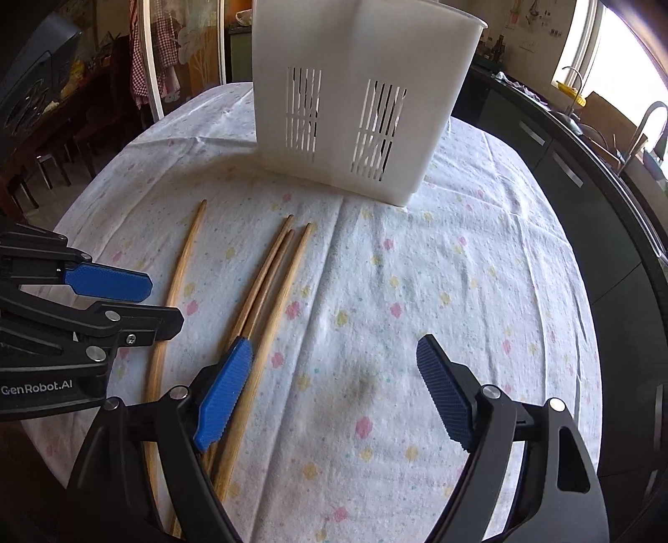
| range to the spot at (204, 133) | 9.6 in |
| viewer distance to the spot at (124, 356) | 4.4 in |
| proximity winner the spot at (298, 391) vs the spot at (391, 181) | the spot at (298, 391) |
